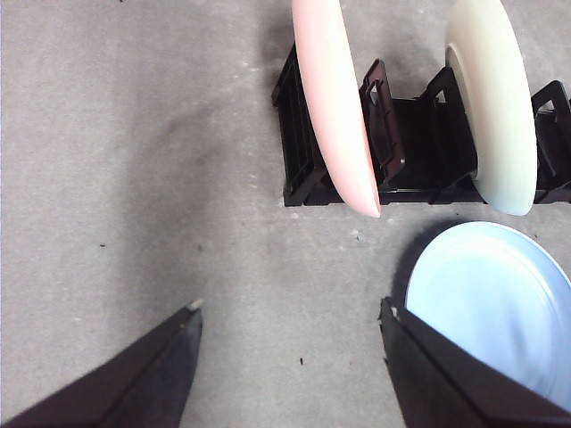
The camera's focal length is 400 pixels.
do i go right to grab the pink plate @ 335,107?
yes
Where is the rack @ 410,135 relative to my fingertips, in my own frame?
right by 122 mm; up by 1 mm; forward by 319 mm
The cream plate @ 495,107 — depth?
282 mm
Determine the left-right offset of the blue plate @ 500,302 from the fingertips.
right by 202 mm
If the gripper moves 200 mm in the direction it points, is it still short of the pink plate @ 335,107, or not?
no
find the forward offset of the blue plate @ 500,302 from the fingertips along the tool axis
238 mm
Estimate how far the cream plate @ 495,107 sits to the left or right of the gripper tips.
right by 140 mm
